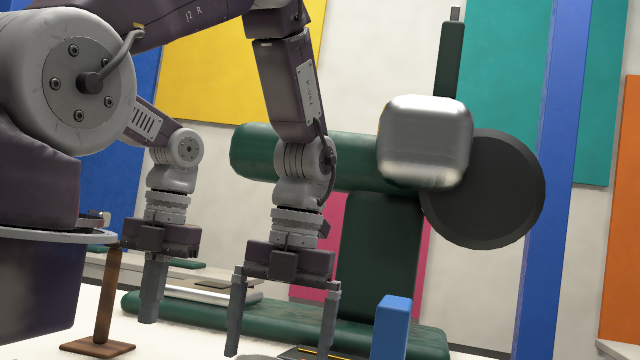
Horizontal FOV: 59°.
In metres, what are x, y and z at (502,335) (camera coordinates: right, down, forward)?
(1.444, 1.230, 4.483)

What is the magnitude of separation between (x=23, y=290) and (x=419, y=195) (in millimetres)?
928

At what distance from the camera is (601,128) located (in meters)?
4.45

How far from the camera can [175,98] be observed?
515.8cm

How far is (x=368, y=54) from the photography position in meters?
4.92

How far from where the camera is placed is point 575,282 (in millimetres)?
4422

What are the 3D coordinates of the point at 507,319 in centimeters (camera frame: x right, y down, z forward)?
(148.5, 110.5, 448.8)

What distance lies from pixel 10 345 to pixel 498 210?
92.2 cm

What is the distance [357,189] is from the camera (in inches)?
50.76

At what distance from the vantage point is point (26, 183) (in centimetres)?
36.1

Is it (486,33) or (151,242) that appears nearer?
(151,242)

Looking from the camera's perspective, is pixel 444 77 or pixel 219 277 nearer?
pixel 444 77

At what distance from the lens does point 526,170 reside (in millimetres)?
1172

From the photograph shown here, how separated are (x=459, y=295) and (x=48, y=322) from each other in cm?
443.8

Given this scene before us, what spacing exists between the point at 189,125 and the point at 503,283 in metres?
3.03

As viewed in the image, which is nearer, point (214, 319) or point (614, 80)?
point (214, 319)

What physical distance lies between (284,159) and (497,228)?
2.000 feet

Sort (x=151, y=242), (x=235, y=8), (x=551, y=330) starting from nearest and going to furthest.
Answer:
1. (x=235, y=8)
2. (x=151, y=242)
3. (x=551, y=330)

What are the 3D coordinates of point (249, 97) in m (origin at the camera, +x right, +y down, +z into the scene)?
(-0.625, -0.732, 5.026)

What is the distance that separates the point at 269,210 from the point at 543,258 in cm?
254.9

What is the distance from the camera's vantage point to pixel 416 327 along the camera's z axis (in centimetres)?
132.9

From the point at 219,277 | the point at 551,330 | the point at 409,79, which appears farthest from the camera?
the point at 409,79

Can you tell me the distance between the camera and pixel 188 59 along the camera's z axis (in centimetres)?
517.3
